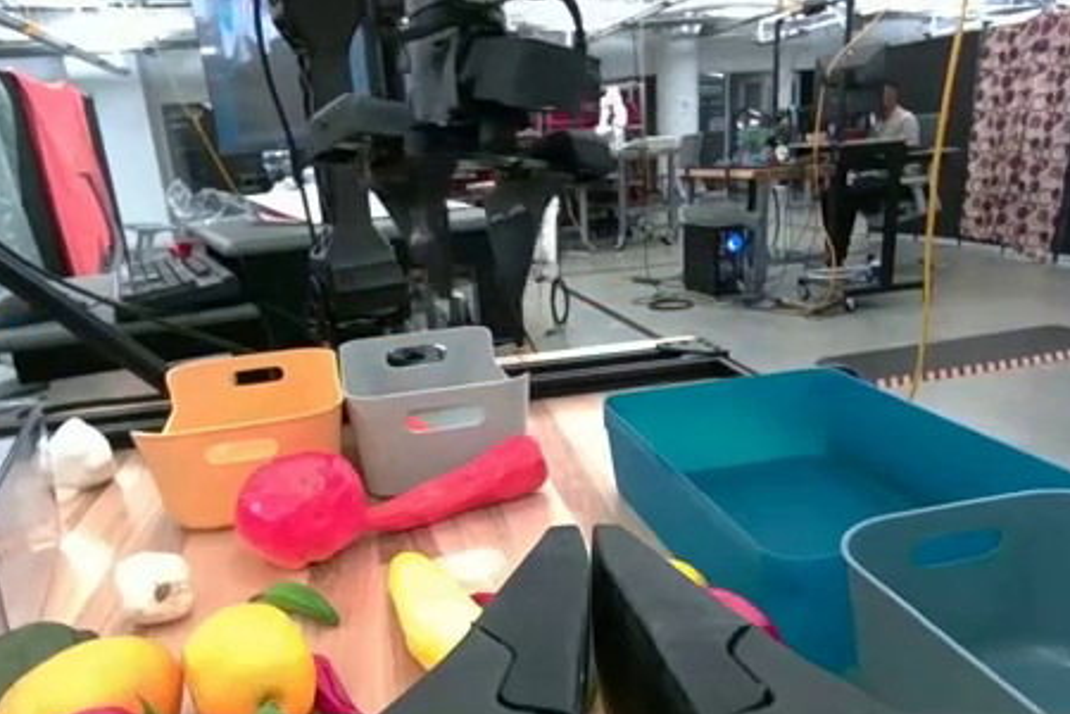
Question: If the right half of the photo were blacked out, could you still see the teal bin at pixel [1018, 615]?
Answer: no

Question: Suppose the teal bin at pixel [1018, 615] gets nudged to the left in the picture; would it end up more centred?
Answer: yes

